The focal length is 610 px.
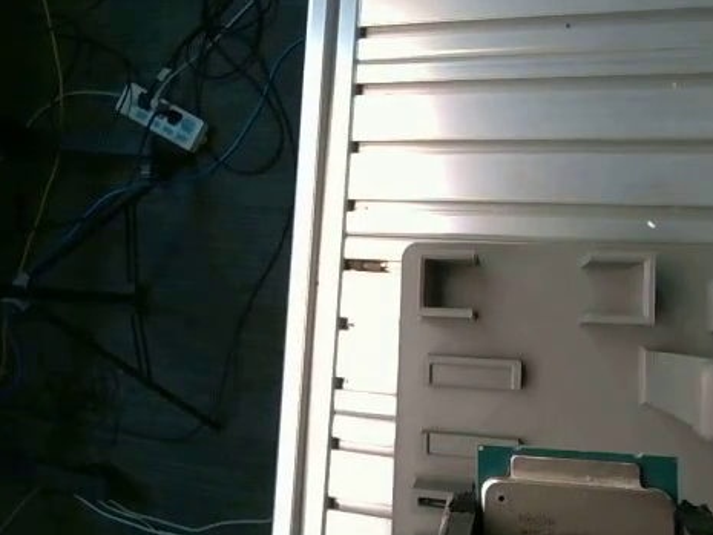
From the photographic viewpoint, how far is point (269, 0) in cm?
126.3

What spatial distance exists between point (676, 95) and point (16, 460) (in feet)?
4.63

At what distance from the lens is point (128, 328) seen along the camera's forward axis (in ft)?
4.13

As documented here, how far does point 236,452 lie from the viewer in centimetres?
119.0

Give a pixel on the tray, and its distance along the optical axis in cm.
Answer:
(531, 308), 34.4 cm

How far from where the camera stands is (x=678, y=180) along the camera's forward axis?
0.34 m

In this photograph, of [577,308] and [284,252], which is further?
[284,252]

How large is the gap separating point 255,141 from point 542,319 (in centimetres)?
99.1

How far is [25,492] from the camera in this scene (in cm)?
128.3

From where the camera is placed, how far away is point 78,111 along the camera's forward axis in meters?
1.33

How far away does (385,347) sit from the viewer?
1.197 ft

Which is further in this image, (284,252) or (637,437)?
(284,252)

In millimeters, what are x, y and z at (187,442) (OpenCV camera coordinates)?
(-345, 357, 1214)

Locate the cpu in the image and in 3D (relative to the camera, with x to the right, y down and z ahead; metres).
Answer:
[578,500], at (0.051, 0.053, 0.138)

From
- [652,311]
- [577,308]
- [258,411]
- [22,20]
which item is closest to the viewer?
[652,311]

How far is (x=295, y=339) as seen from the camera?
0.36 meters

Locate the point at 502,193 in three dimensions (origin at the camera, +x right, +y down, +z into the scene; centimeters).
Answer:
(8.5, -4.3, 36.1)

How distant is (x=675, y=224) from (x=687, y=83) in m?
0.08

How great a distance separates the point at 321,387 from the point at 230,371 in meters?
0.88
